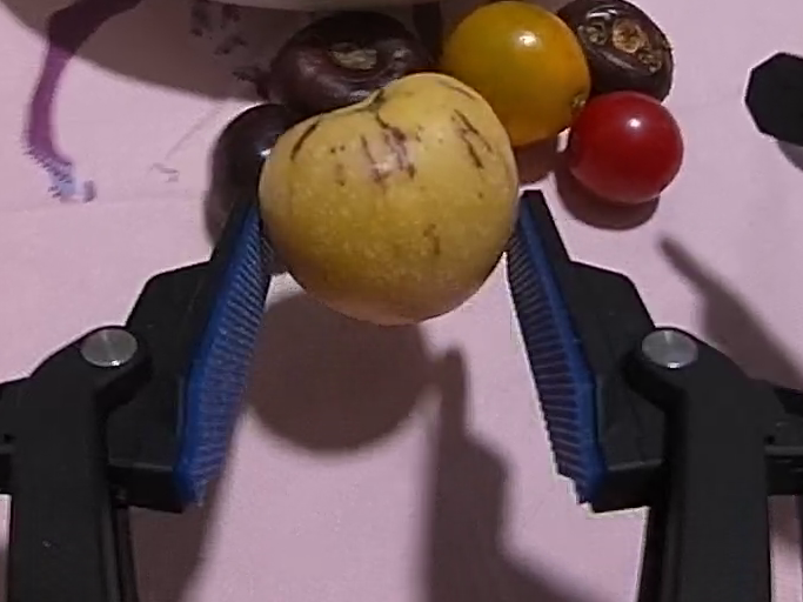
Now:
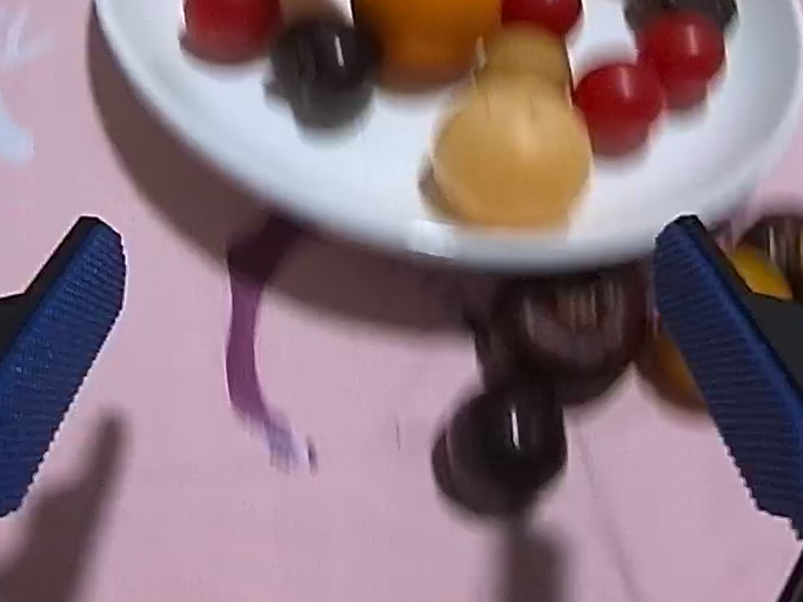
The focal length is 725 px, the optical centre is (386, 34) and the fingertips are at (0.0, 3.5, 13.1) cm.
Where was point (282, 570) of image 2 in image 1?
[41, 296]
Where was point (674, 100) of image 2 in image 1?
out of view
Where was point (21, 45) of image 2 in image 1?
out of view
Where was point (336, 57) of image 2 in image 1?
out of view
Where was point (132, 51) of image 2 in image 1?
out of view
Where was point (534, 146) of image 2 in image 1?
out of view
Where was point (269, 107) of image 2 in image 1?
out of view
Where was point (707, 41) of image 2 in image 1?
out of view
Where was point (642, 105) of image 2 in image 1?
out of view
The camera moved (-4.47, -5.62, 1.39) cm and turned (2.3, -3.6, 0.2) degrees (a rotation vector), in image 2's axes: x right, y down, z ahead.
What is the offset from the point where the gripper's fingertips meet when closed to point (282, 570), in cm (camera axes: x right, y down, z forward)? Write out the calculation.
Same point in image 1: (41, 296)
Lens distortion: too large to triangulate
Depth by eye ≈ 13.0 cm
Right of the camera ≈ -2.4 cm
Down from the camera ≈ 12.2 cm
Offset = (right, down, depth) - fingertips = (-2.4, 12.2, 13.0) - (0.0, 3.5, 13.1) = (-2.4, 8.7, -0.1) cm
Between the fingers? no
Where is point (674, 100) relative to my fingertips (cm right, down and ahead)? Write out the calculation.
Same point in image 1: out of view, so can't triangulate
Depth by eye ≈ 22.5 cm
Right of the camera ≈ 9.5 cm
Down from the camera ≈ 2.2 cm
Offset = (right, down, depth) - fingertips = (9.5, 2.2, 22.5) - (0.0, 3.5, 13.1) = (9.5, -1.3, 9.4) cm
Between the fingers? no
